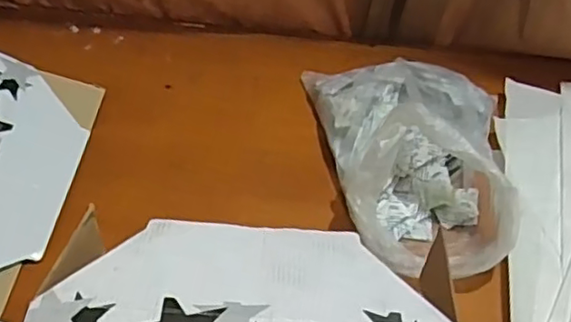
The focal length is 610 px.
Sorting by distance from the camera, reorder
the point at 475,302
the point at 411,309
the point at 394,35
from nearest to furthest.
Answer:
the point at 411,309 < the point at 475,302 < the point at 394,35

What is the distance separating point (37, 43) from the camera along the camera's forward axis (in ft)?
2.436

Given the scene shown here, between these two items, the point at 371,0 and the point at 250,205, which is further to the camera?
the point at 371,0

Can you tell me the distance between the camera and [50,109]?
0.649m

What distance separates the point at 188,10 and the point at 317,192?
0.311 m

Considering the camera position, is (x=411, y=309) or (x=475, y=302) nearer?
(x=411, y=309)

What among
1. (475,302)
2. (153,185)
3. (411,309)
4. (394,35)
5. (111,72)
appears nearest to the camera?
(411,309)

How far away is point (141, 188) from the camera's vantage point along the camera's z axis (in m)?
0.628

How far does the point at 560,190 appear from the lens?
0.637m

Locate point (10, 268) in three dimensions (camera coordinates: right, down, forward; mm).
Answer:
(-247, 97, 551)

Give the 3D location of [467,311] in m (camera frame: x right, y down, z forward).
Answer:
(0.169, 0.139, 0.569)

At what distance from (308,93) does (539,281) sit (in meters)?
0.318

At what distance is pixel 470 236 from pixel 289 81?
27.7cm

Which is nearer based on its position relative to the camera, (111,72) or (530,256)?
(530,256)

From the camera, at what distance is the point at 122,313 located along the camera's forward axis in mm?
390

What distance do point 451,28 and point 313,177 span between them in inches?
11.56

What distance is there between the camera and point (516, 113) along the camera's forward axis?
2.311 ft

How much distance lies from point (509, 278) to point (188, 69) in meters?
0.423

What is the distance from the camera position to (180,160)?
65.6cm

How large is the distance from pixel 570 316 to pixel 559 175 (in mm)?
171

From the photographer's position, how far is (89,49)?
2.431 ft

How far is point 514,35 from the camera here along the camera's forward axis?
29.67 inches

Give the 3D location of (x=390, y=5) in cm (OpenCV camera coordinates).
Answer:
(12.9, -19.0, 75.2)
